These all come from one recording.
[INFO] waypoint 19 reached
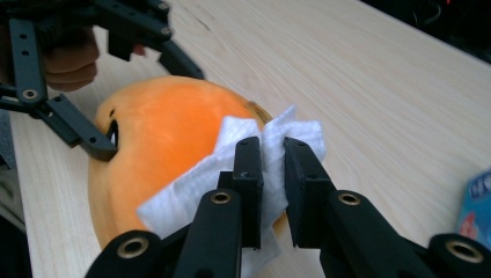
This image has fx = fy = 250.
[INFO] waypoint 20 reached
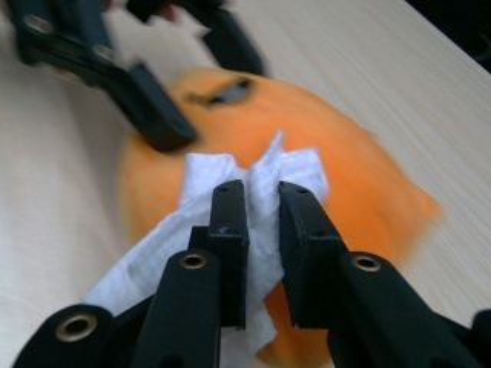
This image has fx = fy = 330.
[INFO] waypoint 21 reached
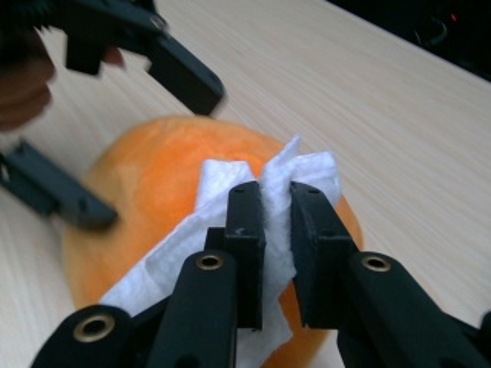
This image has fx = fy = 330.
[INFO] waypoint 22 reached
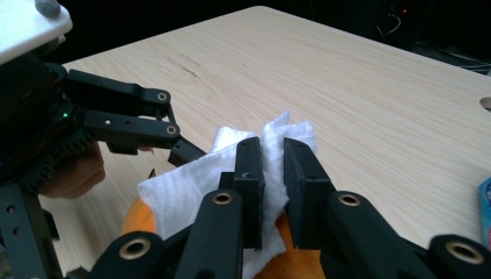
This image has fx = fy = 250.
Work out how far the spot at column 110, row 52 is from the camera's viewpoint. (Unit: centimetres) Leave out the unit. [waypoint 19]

19.5

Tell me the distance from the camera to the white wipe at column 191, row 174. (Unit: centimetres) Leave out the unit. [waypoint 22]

10.1

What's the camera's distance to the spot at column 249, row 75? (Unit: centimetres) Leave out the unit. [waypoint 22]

40.3

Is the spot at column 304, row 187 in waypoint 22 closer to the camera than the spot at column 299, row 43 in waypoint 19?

Yep

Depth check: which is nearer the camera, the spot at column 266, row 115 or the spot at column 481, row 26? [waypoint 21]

spot at column 266, row 115

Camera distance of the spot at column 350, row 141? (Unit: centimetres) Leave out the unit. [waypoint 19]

26.3

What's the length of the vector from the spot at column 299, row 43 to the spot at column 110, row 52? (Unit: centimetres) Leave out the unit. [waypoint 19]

27.8

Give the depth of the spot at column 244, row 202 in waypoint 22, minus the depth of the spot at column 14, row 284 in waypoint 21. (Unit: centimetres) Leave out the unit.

-11.2

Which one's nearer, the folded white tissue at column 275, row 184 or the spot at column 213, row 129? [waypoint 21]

folded white tissue at column 275, row 184

